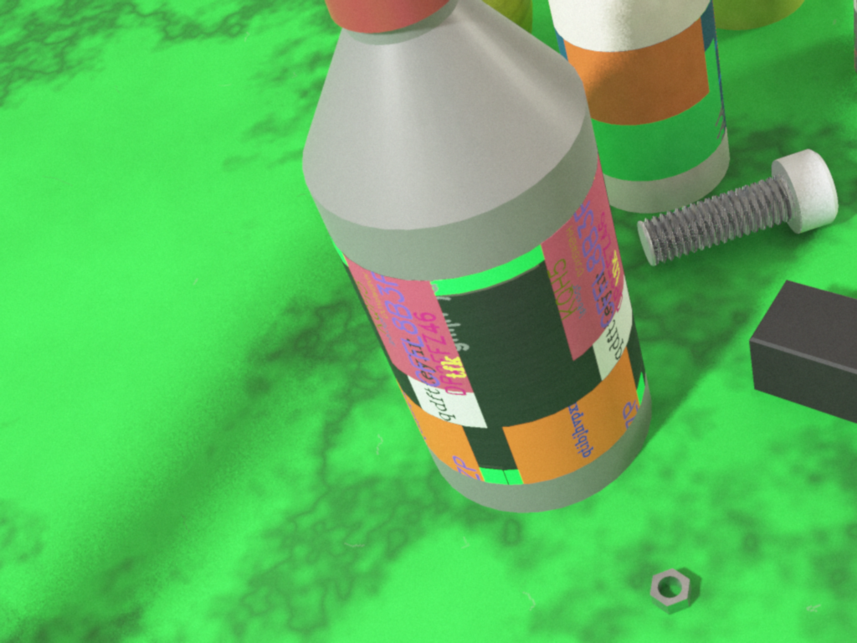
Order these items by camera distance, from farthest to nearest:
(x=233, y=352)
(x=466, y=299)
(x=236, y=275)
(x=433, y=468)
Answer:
1. (x=236, y=275)
2. (x=233, y=352)
3. (x=433, y=468)
4. (x=466, y=299)

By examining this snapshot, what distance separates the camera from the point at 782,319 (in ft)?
1.090

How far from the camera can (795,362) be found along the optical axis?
0.326 m

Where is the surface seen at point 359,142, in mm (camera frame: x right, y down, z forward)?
(-15, -39, 259)

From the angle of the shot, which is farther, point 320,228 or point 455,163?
point 320,228

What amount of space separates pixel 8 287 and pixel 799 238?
30.6 centimetres

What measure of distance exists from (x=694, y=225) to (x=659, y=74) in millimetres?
49

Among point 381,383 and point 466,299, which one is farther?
point 381,383

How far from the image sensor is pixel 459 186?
25.5 cm

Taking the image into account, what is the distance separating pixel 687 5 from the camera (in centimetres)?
35.3

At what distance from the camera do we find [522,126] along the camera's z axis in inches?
10.11

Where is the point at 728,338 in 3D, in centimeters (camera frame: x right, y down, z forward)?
(9.2, 0.5, 36.3)

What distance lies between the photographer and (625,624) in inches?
12.23

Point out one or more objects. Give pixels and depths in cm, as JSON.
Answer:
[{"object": "bolt", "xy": [746, 209], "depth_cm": 37.5}]

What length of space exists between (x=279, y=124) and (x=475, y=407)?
0.236 m

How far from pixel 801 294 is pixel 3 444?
27.5 cm

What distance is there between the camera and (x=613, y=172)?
1.315ft

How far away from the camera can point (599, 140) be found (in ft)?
1.290
